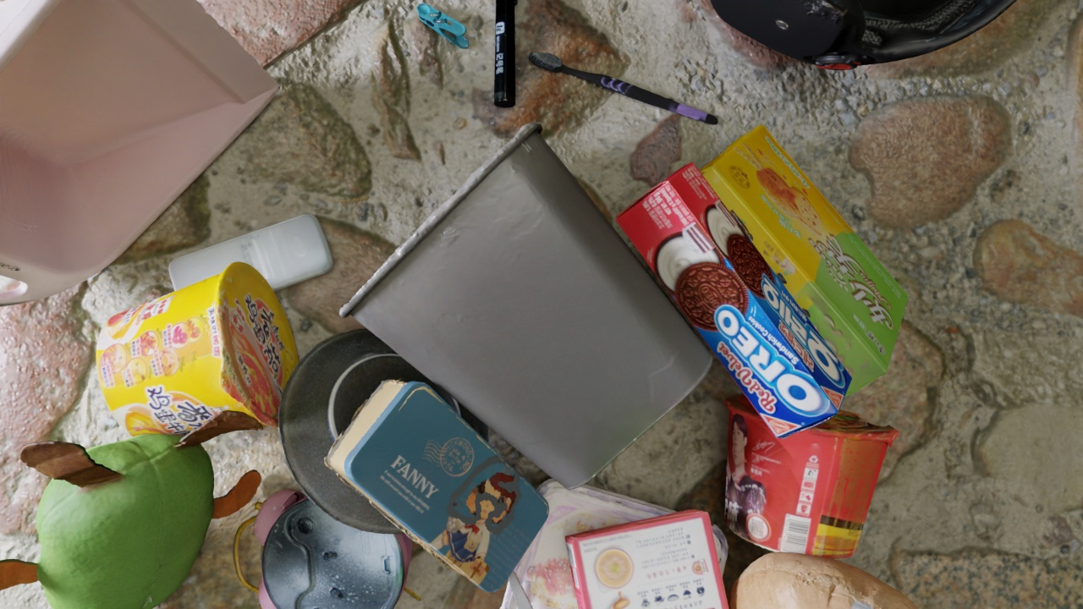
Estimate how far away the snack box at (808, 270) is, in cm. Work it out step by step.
Edge pixels: (736, 138), (887, 370)
Real size: about 23.3 cm
Size in pixels = sqrt((887 - 736)^2 + (370 - 138)^2) = 277 px
Focal length: about 780 px
Distance from the camera = focal length * real size / size in pixels = 780 * 23.3 / 277 = 65.6 cm
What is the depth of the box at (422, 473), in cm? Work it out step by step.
Edge pixels: (359, 409), (523, 555)
Real size: about 16.5 cm
Size in pixels = sqrt((523 - 359)^2 + (555 - 409)^2) = 220 px
Distance from the camera = focal length * real size / size in pixels = 780 * 16.5 / 220 = 58.5 cm
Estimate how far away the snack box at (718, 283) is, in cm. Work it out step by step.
Edge pixels: (652, 189), (823, 422)
Real size: about 21.3 cm
Size in pixels = sqrt((823 - 652)^2 + (422 - 189)^2) = 289 px
Distance from the camera = focal length * real size / size in pixels = 780 * 21.3 / 289 = 57.5 cm
